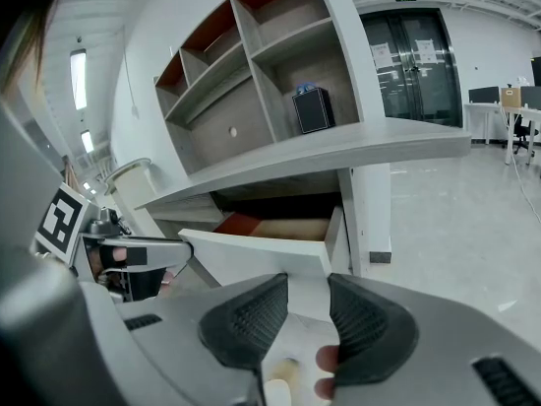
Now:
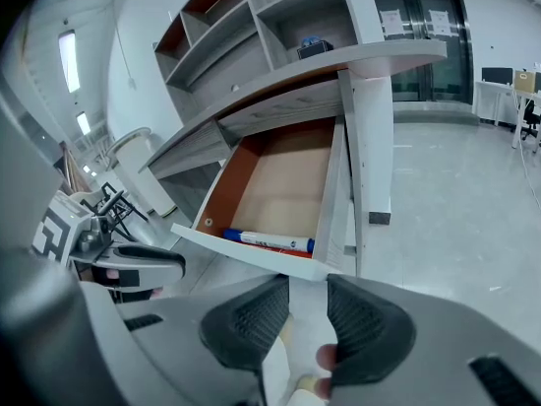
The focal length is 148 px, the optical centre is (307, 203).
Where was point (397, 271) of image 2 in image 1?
hidden
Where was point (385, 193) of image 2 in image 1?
[384, 234]
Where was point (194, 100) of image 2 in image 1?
[193, 138]
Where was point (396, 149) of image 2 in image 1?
[392, 177]
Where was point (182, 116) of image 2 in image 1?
[180, 155]
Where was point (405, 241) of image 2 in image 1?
[408, 278]
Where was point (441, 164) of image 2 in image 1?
[438, 190]
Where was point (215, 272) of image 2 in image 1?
hidden
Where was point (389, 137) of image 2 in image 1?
[386, 178]
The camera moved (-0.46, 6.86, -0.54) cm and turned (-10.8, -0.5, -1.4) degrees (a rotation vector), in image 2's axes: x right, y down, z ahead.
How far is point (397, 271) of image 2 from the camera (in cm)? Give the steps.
In image 1: hidden, so can't triangulate
Depth by eye ~ 56.5 cm
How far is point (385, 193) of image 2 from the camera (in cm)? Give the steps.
In image 1: (384, 234)
Lens distortion: too large to triangulate
Depth by eye ~ 66.5 cm
